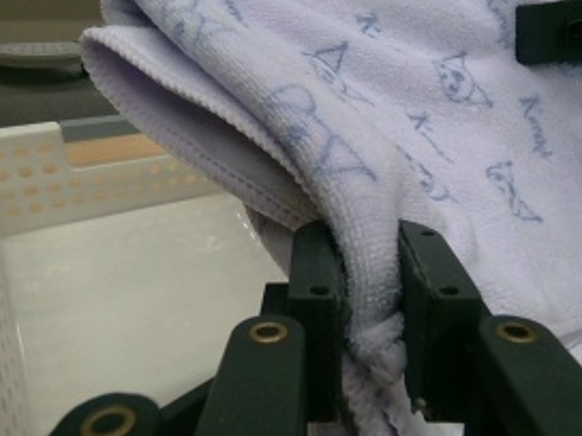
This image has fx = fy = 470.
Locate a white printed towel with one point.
column 458, row 114

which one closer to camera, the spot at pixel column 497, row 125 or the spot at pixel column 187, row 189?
The spot at pixel column 497, row 125

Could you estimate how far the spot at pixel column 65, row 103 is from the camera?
Roughly 161.0 cm

